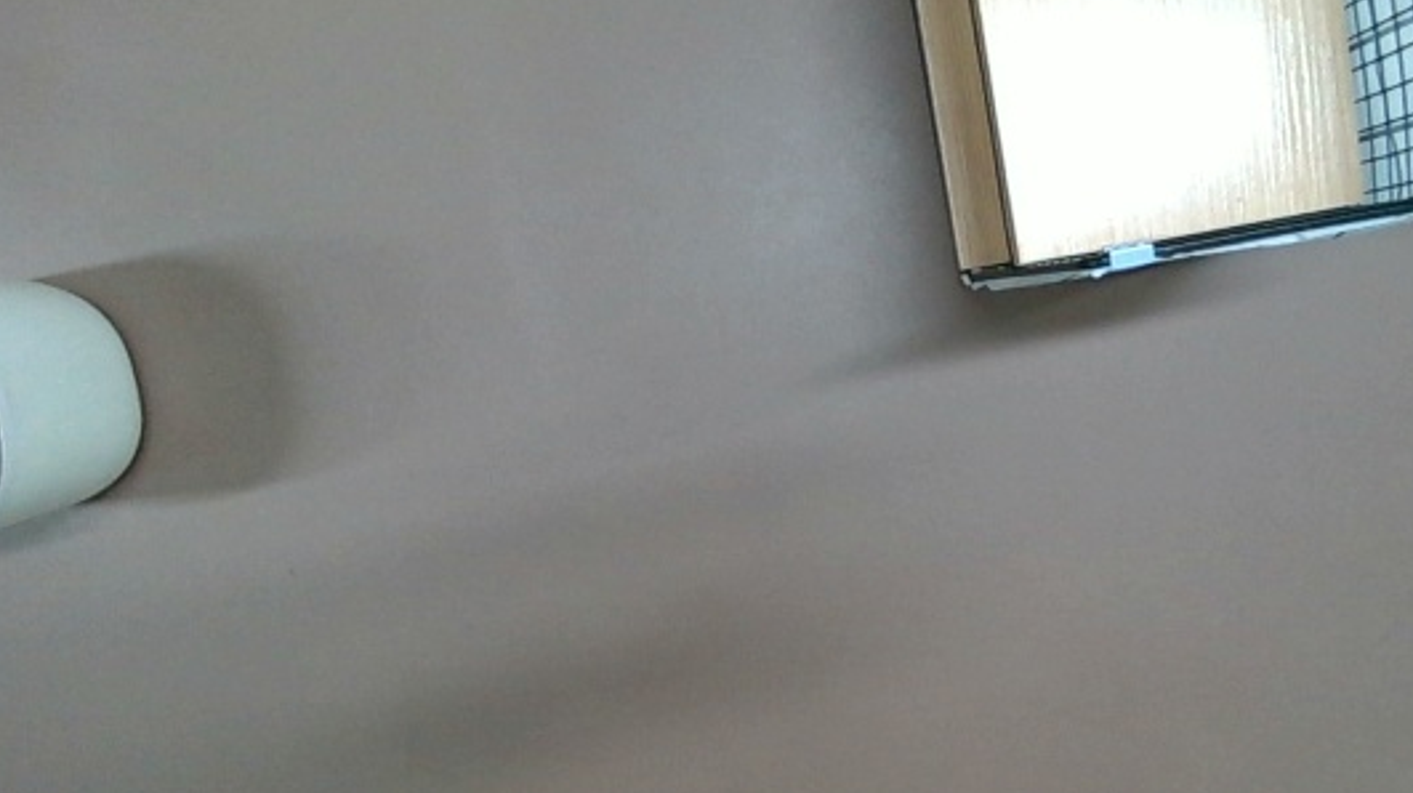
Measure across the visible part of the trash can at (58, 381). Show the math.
Actual size: about 11.9 cm
Edge pixels: (58, 288), (58, 512)
Size in pixels = 512 - 288 = 224 px
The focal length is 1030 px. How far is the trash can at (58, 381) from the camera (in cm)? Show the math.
Distance from the camera = focal length * actual size / size in pixels = 1030 * 11.9 / 224 = 54.7 cm
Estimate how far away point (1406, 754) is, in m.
0.658
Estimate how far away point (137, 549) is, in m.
0.600
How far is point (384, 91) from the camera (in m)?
0.573
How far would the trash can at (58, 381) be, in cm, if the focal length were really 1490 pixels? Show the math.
Distance from the camera = focal length * actual size / size in pixels = 1490 * 11.9 / 224 = 79.2 cm
